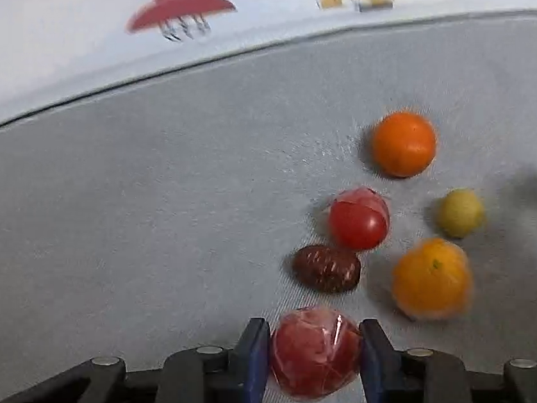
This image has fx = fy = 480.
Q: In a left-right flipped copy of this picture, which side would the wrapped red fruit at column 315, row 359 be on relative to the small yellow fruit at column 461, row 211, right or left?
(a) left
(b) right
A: b
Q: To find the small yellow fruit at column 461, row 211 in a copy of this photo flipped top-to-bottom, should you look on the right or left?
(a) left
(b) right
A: b
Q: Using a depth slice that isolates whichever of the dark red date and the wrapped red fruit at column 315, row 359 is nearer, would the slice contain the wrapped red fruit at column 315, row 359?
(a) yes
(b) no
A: a
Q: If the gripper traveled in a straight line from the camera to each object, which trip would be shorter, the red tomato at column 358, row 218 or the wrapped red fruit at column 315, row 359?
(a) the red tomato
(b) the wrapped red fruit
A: b
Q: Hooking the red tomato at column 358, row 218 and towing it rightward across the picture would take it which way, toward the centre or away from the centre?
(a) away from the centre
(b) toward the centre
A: a
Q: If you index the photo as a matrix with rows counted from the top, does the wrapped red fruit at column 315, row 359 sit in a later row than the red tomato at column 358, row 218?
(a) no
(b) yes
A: b
